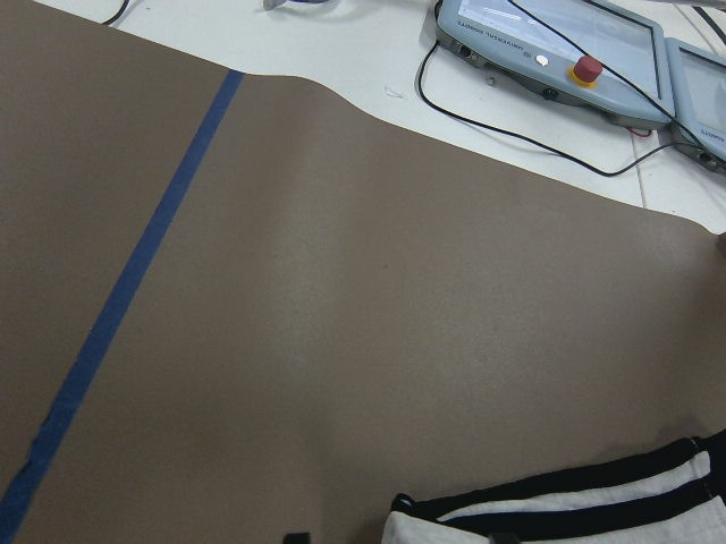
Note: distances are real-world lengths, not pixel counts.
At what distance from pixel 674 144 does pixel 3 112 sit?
0.67 m

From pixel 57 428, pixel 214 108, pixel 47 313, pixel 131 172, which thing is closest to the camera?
pixel 57 428

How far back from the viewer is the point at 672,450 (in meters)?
0.28

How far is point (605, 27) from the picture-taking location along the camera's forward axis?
68.0 cm

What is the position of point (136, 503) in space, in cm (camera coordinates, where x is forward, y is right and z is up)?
(20.5, -8.9, -8.9)

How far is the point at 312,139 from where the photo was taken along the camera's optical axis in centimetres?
33.3

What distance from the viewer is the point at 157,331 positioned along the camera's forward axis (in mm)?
243

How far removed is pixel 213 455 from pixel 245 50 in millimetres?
431

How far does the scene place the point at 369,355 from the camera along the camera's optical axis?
266 mm

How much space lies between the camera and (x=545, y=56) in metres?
0.60

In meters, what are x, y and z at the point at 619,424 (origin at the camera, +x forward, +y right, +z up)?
(0.285, 0.139, -0.081)

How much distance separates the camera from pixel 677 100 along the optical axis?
63.8cm

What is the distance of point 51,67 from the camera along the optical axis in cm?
30.7

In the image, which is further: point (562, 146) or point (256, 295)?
point (562, 146)

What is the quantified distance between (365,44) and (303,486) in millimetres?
497

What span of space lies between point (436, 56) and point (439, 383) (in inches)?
18.01

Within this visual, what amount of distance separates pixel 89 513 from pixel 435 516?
0.461 feet

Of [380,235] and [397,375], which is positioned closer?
[397,375]

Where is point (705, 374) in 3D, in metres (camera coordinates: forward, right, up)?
(0.320, 0.208, -0.061)

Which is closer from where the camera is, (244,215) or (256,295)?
(256,295)

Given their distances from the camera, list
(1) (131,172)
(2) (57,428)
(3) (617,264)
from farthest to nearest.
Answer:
(3) (617,264), (1) (131,172), (2) (57,428)

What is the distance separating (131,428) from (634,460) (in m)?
0.25

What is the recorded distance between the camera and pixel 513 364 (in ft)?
0.94
